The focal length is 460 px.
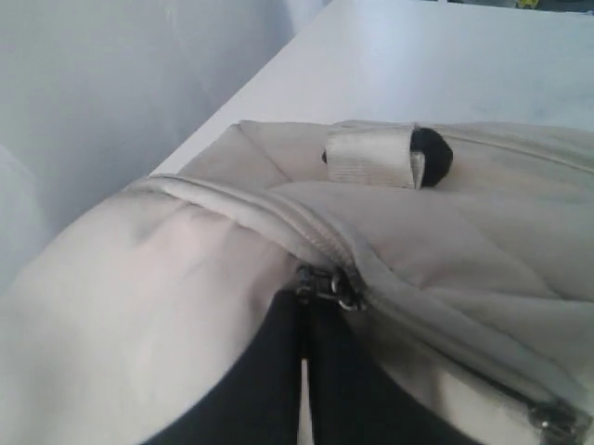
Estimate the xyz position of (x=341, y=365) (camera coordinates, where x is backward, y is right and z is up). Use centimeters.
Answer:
(-8.1, 0.8, -2.9)

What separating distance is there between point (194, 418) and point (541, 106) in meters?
0.481

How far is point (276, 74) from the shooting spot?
2.008 feet

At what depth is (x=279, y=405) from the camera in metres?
0.069

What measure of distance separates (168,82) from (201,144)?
109 millimetres

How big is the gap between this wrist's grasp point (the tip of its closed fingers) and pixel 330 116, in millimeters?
425

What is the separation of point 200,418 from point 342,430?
2.0 centimetres

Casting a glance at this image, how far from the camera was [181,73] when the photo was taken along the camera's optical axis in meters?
0.599

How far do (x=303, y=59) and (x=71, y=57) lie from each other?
0.285 meters

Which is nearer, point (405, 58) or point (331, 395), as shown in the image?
point (331, 395)

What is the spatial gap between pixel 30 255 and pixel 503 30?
612 millimetres

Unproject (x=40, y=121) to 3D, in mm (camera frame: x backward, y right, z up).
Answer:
(-476, -263, 83)

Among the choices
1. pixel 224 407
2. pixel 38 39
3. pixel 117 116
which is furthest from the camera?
pixel 117 116

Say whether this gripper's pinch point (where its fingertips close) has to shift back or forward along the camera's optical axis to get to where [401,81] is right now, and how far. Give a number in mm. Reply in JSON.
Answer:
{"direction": "forward", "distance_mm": 416}

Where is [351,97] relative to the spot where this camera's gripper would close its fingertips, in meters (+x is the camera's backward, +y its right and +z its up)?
(-0.418, 0.064, 0.155)

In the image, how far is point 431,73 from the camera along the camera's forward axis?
53.4 cm

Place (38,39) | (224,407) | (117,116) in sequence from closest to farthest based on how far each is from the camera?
(224,407) → (38,39) → (117,116)

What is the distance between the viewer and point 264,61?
0.730m

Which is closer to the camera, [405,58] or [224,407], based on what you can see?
[224,407]

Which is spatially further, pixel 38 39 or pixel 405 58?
pixel 405 58

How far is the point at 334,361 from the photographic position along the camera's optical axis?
0.082 meters

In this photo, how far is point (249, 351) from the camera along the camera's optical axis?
0.086 m

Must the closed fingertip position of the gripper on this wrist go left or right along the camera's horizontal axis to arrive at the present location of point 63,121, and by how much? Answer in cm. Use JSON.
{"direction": "left", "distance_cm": 25.1}

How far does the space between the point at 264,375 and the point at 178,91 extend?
57.5 centimetres

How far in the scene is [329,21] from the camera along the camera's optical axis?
677 millimetres

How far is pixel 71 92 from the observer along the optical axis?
492 millimetres

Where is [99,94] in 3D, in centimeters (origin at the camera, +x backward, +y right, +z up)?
(-51.8, -22.0, 12.2)
